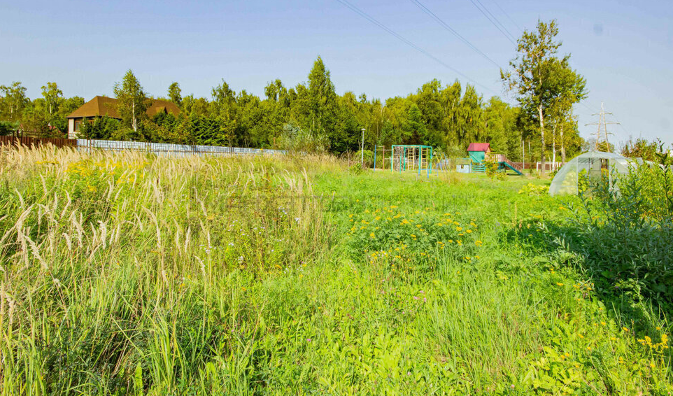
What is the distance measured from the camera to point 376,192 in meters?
9.32

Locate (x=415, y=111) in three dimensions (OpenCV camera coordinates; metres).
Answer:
(8.46, -9.23, 40.06)

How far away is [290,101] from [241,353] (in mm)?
46775

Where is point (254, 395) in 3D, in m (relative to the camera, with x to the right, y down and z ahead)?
(-0.43, 1.04, 1.97)

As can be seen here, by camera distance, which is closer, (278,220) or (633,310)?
(633,310)

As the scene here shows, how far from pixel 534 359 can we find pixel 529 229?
2.73 meters

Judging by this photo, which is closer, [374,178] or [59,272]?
[59,272]

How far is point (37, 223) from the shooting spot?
3.48 m

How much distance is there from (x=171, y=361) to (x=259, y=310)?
2.22 ft

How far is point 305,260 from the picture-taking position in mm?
3738

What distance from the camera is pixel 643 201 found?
3.41 m

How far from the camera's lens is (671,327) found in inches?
99.2

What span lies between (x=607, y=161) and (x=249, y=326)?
541 inches

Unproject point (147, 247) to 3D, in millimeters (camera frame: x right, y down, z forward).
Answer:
(-1539, 400, 3027)

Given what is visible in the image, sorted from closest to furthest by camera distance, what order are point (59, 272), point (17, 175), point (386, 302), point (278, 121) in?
1. point (59, 272)
2. point (386, 302)
3. point (17, 175)
4. point (278, 121)

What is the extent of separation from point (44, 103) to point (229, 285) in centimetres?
7003

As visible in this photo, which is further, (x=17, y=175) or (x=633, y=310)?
(x=17, y=175)

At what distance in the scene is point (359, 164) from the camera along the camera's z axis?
703 inches

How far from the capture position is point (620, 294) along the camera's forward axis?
3013 mm

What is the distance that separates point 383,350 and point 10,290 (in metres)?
2.03

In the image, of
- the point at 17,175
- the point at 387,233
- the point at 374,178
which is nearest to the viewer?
the point at 387,233

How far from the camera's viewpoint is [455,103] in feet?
138

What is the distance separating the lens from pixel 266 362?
213cm
